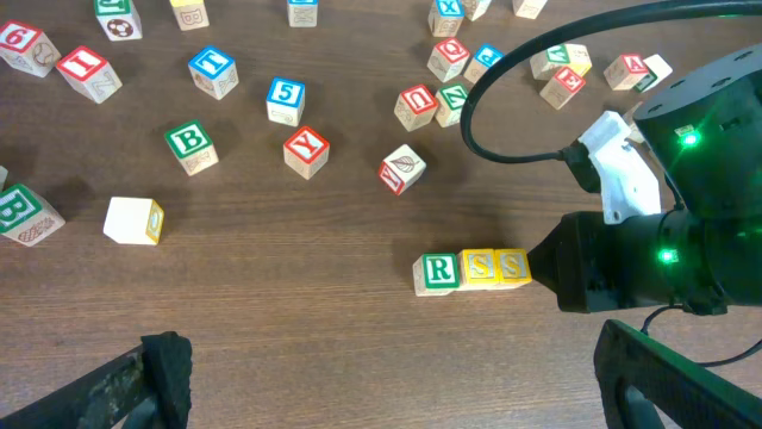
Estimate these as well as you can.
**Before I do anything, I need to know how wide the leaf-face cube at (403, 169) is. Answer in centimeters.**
Roughly 4.0 centimeters.

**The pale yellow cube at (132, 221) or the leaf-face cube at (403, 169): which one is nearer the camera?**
The pale yellow cube, by the look of it.

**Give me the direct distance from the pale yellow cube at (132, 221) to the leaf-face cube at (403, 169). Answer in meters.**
~0.223 meters

